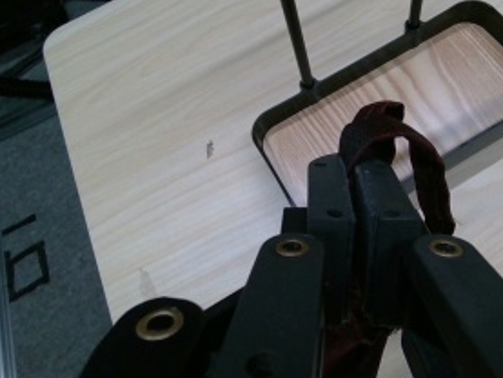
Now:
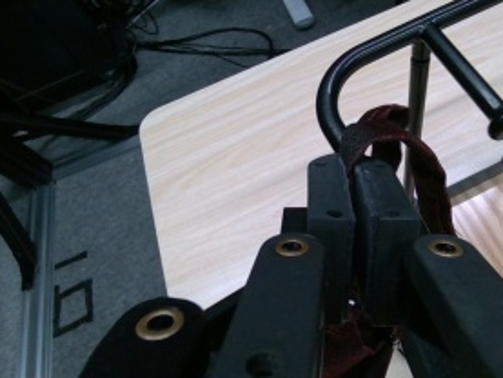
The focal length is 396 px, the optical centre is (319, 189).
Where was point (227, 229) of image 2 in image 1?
[139, 136]
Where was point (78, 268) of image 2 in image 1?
[28, 231]
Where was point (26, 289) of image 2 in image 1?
out of view
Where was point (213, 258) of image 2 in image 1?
[125, 164]
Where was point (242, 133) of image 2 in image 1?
[151, 42]
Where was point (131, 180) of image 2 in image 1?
hidden
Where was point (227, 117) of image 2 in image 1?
[136, 28]
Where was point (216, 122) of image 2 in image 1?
[124, 34]
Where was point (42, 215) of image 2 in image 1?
out of view
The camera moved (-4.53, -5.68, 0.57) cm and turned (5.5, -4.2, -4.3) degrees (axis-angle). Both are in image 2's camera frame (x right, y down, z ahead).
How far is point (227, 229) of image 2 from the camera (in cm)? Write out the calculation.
Same point in image 1: (139, 136)
Lens distortion: small
With the camera's turn undone = (139, 136) rotated by (-5.5, 4.2, 4.3) degrees = (177, 164)
Parallax in y = 164 − 229 = -65 px
Pixels from centre = 164 − 189 = -25 px
Depth = (focal length × move down − pixels from centre × move ahead) ÷ parallax = (396 × (-5.68) − (-25) × 0.57) ÷ (-65) = (-2249.28 − (-14.25)) ÷ (-65) = -2235.03 ÷ (-65) = 34.4 cm
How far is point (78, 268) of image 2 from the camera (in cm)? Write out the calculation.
Same point in image 1: (28, 231)
Lens distortion: small
With the camera's turn undone = (28, 231) rotated by (-5.5, 4.2, 4.3) degrees = (64, 247)
Parallax in y = 247 − 268 = -21 px
Pixels from centre = 247 − 189 = 58 px
Depth = (focal length × move down − pixels from centre × move ahead) ÷ parallax = (396 × (-5.68) − 58 × 0.57) ÷ (-21) = (-2249.28 − 33.06) ÷ (-21) = -2282.34 ÷ (-21) = 108.7 cm
